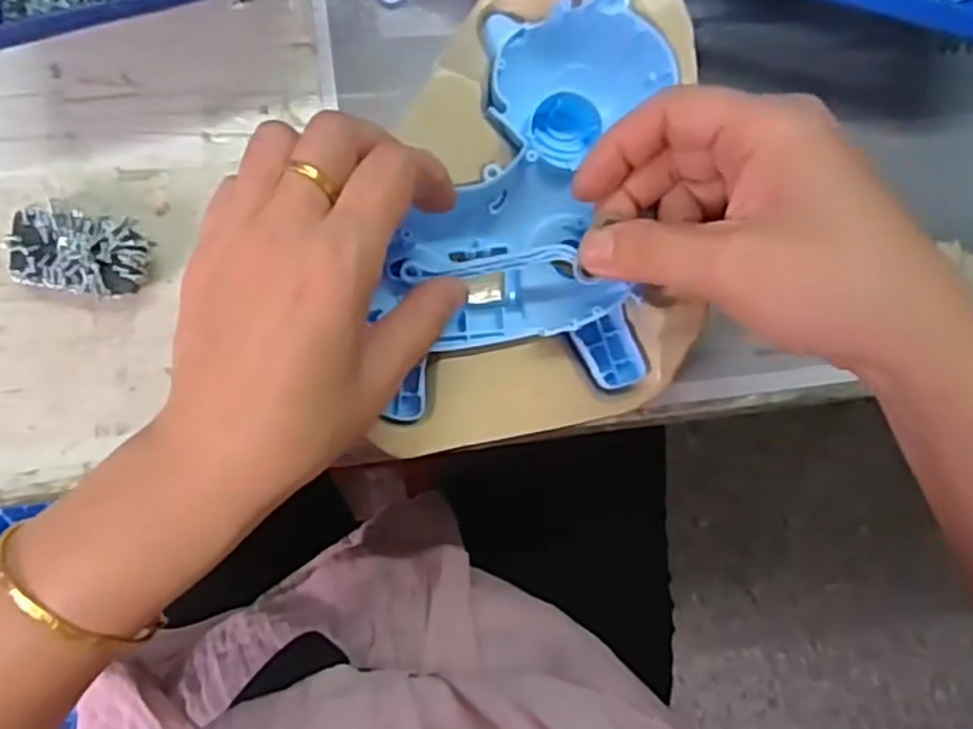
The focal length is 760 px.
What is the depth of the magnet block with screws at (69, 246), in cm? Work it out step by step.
Edges: (4, 241), (153, 268)
Physical size ≈ 6.3 cm
Size in the image = √((153 − 4)² + (268 − 241)²) = 151 px
Depth = focal length × physical size ÷ size in the image = 760 × 6.3 ÷ 151 = 31.7 cm
